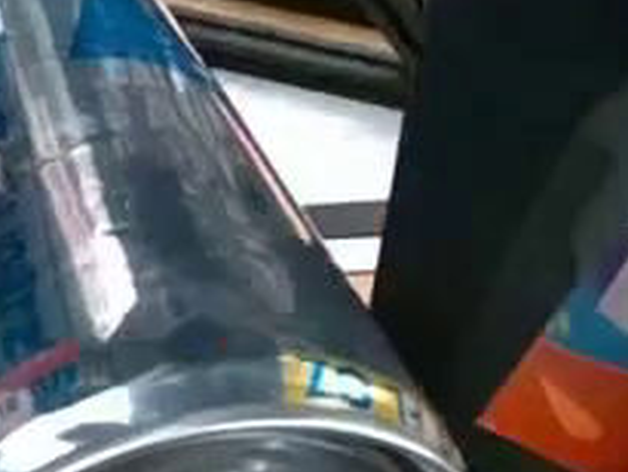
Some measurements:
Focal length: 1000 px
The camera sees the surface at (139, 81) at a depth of 113 mm.
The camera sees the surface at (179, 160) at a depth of 102 mm.
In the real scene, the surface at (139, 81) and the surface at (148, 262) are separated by 32 mm, point to point.
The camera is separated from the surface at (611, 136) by 118 mm.
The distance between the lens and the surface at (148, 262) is 88 mm.
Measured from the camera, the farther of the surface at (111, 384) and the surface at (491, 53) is the surface at (491, 53).
